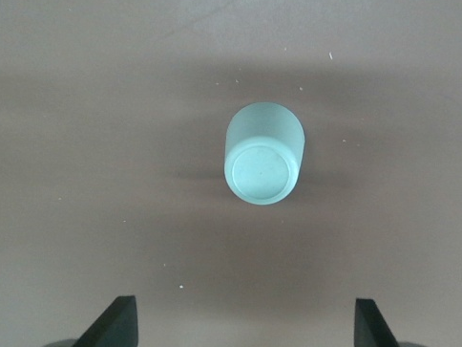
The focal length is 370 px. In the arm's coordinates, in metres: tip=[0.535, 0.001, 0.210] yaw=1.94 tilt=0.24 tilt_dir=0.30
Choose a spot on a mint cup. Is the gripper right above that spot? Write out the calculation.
Mint cup: pixel (264, 155)
Where the gripper would land: (261, 191)
Offset right in the image ~ 0.003 m
Offset up in the image ~ 0.030 m
Image right, in the arm's axes = (cos(yaw), sin(yaw)) = (cos(1.94), sin(1.94)) = (-0.361, 0.933)
Image up, in the arm's axes = (-sin(yaw), cos(yaw)) = (-0.933, -0.361)
Move = offset right * image right + offset up * image up = 0.003 * (-0.361, 0.933) + 0.030 * (-0.933, -0.361) = (-0.029, -0.008) m
New position = tip + move = (0.535, 0.001) + (-0.029, -0.008) = (0.506, -0.007) m
Distance to move = sqrt((-0.029)**2 + (-0.008)**2) = 0.030 m
Lined up (within 0.02 m)? 0.030 >= 0.02, so no
